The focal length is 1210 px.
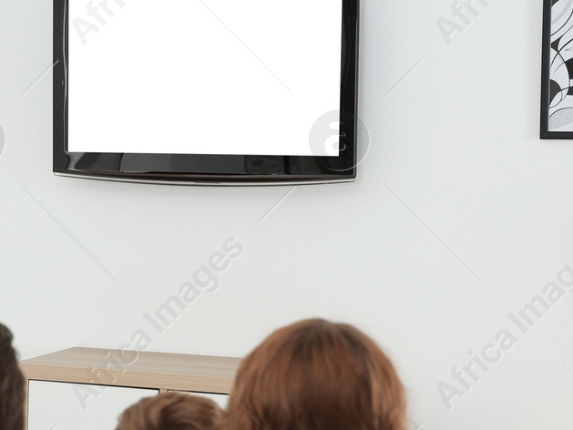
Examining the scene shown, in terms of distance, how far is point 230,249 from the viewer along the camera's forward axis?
356 centimetres

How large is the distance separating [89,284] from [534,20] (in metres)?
1.47

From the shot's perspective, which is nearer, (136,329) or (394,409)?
(394,409)

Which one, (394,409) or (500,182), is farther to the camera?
(500,182)

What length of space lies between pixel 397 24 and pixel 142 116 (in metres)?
0.76

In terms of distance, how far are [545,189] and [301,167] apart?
2.18ft

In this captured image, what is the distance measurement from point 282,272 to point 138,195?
50 cm

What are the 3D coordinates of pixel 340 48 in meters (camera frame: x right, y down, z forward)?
(0.14, -0.46, 3.42)

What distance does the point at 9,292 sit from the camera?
3672mm

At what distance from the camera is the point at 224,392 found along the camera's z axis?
3.09 metres

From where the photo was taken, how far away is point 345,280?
3.50m

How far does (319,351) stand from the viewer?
4.16ft

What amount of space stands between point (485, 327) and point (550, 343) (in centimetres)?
18

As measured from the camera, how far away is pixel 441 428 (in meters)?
3.43

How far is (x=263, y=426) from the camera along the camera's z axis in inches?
50.0

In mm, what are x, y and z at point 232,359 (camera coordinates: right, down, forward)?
(-156, 422, 3525)

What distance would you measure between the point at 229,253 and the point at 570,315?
97cm

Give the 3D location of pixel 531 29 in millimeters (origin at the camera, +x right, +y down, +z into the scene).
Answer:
(655, -495, 3414)

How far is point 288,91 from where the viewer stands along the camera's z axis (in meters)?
3.46

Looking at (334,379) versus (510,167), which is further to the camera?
(510,167)

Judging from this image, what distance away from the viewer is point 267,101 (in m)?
3.48
